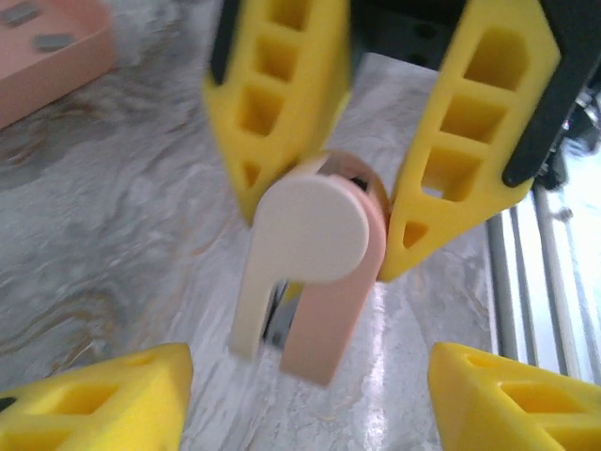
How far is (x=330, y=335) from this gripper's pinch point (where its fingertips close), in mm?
9

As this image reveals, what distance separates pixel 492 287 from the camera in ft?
1.015

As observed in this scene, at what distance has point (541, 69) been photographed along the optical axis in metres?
0.069

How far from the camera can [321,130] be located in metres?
0.096

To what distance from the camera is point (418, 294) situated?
0.949ft

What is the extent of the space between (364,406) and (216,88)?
0.231 metres

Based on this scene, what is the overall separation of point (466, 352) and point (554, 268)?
318 mm

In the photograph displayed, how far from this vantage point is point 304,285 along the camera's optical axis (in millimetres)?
88

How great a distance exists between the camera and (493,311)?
0.300 metres

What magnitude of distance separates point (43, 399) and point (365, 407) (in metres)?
0.222

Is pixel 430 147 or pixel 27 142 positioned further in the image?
pixel 27 142

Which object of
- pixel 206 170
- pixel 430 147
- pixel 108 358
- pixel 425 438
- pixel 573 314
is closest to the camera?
pixel 430 147

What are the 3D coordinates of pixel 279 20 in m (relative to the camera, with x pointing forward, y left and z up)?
(0.083, 0.006, 0.047)

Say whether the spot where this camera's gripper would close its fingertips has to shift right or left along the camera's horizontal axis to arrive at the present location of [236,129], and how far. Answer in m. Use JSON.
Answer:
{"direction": "left", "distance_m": 0.017}

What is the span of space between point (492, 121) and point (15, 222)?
281 millimetres

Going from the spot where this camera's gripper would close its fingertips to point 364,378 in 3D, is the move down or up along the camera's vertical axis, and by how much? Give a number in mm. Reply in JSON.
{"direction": "down", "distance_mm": 70}

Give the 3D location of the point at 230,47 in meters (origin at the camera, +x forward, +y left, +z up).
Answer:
(0.083, 0.017, 0.040)

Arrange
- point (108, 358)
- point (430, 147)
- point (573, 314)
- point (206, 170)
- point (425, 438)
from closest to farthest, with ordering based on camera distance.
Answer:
point (430, 147), point (108, 358), point (425, 438), point (206, 170), point (573, 314)

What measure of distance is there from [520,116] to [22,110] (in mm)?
312

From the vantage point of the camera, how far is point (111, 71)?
0.986 ft

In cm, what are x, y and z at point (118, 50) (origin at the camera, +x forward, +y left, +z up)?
(31.1, 15.9, 15.0)

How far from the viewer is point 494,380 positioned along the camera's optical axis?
0.227 ft

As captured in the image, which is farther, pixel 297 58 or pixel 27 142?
pixel 27 142

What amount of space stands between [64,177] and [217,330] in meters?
0.153

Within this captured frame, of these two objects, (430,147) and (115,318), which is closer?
(430,147)

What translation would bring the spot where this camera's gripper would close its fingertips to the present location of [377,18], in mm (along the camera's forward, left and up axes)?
(17, -21, 97)

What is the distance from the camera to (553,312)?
0.316m
